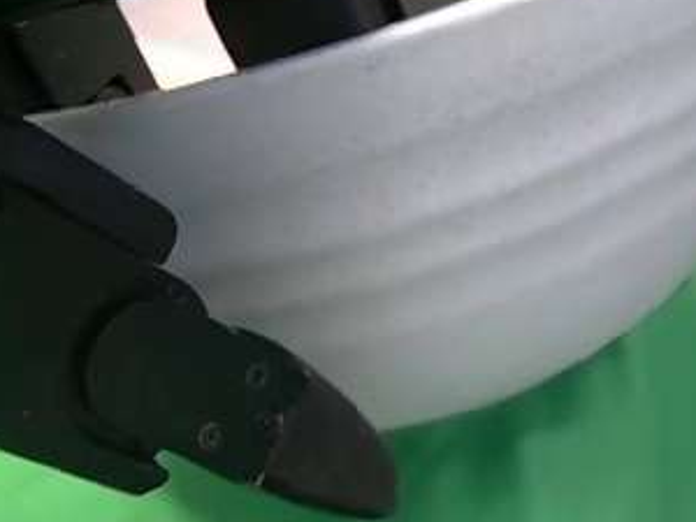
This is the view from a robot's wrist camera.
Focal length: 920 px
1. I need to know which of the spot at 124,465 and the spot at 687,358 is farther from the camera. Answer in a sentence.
Given the spot at 124,465 and the spot at 687,358, the farther one from the lens is the spot at 687,358.
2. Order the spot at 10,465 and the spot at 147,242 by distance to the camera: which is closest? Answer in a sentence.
Looking at the spot at 10,465 and the spot at 147,242, what sits nearer the lens is the spot at 147,242.
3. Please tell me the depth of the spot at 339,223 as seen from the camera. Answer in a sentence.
In this image, the depth of the spot at 339,223 is roughly 5 inches.
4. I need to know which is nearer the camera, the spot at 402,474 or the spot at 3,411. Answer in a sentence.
When the spot at 402,474 and the spot at 3,411 are compared by distance to the camera, the closer is the spot at 3,411.
